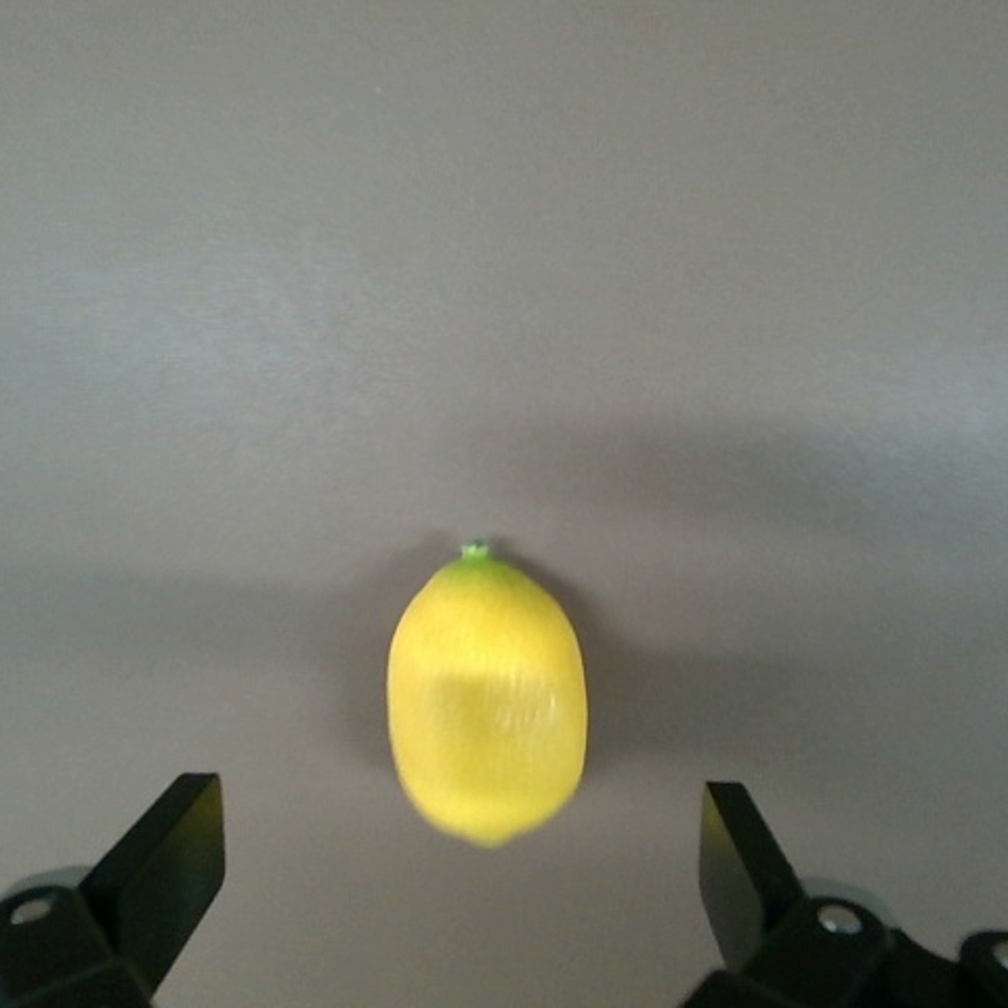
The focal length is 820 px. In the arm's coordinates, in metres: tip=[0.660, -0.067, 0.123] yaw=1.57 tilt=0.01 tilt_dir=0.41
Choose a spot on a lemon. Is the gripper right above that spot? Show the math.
Lemon: at (486, 694)
Spot straight below the gripper: (478, 707)
Offset right in the picture ≈ 0.003 m
Offset up in the picture ≈ 0.003 m
Picture right, in the arm's axes = (cos(yaw), sin(yaw)) = (cos(1.57), sin(1.57)) = (0.001, 1.000)
Picture up, in the arm's axes = (-sin(yaw), cos(yaw)) = (-1.000, 0.001)
Move = offset right × picture right + offset up × picture up = 0.003 × (0.001, 1.000) + 0.003 × (-1.000, 0.001) = (-0.003, 0.003) m
Target = tip + move = (0.660, -0.067) + (-0.003, 0.003) = (0.657, -0.064) m
Length of the move = √((-0.003)² + 0.003²) = 0.004 m
Lined up (within 0.02 m)? 0.004 < 0.02, so yes
